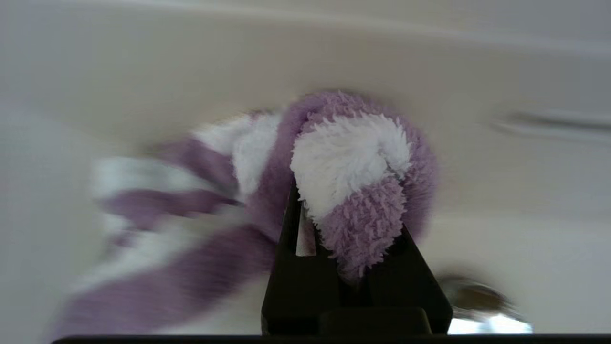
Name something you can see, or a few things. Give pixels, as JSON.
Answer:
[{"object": "towel", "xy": [353, 171]}]

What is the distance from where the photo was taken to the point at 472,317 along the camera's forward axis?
0.637ft

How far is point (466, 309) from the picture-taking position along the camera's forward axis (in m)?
0.195

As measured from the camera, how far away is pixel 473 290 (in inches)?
7.88
